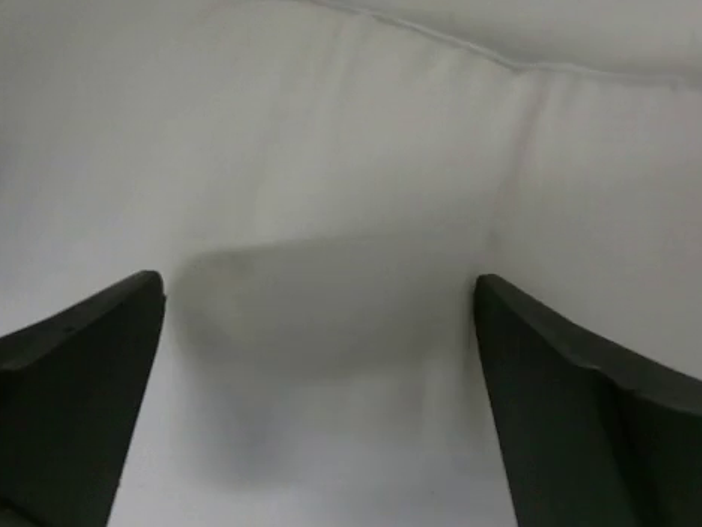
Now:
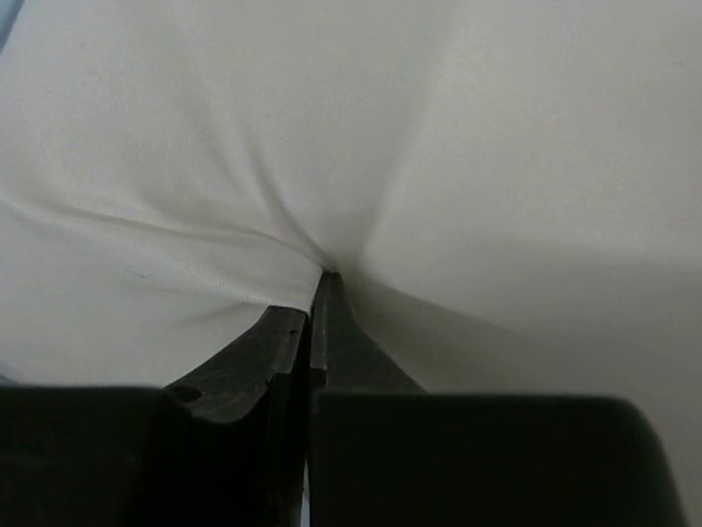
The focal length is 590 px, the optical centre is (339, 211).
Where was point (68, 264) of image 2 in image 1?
out of view
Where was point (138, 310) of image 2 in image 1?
out of view
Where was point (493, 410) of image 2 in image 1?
on the gripper
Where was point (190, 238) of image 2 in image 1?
out of view
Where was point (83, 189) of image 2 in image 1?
out of view
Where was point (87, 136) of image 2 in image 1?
out of view
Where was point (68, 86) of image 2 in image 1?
out of view
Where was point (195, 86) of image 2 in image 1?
out of view
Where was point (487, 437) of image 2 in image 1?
on the gripper
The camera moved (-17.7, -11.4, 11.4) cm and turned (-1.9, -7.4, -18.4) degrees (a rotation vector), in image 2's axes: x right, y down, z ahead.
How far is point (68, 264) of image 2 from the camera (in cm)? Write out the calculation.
Match in image 1: out of view, so can't triangulate
Depth ≈ 15.5 cm
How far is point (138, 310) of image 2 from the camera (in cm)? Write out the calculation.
Match in image 1: out of view, so can't triangulate
Depth ≈ 15.2 cm
